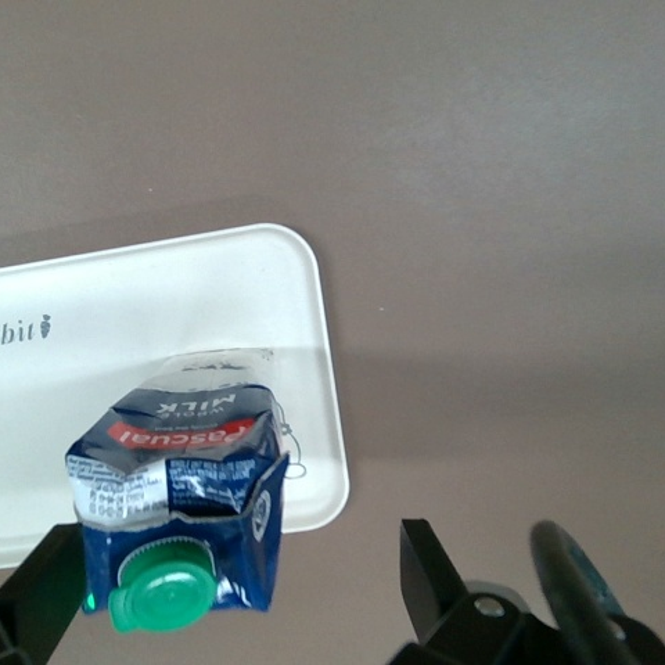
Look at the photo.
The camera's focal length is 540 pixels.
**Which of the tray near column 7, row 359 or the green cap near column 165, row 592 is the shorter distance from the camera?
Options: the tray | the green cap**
the green cap

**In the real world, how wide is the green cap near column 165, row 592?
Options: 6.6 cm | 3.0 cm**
3.0 cm

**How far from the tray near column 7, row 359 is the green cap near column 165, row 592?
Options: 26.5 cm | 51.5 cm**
26.5 cm

